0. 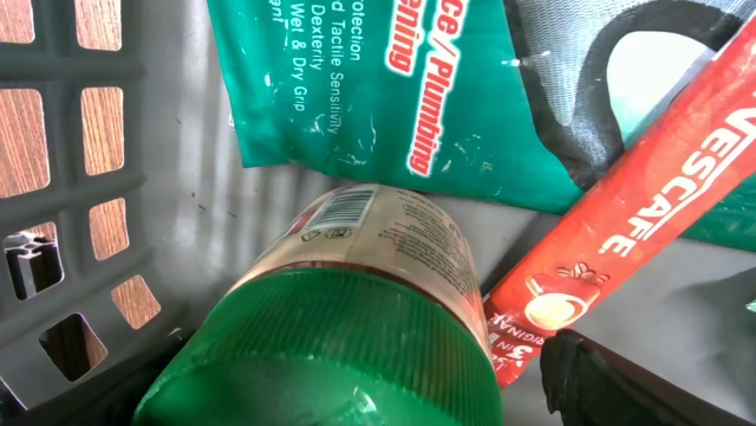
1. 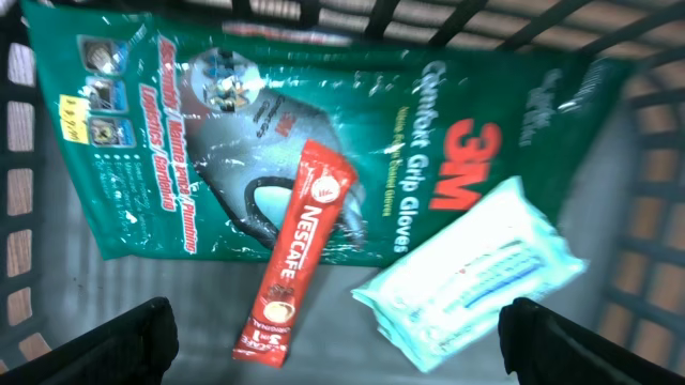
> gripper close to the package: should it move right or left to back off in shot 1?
left
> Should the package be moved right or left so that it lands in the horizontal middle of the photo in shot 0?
left
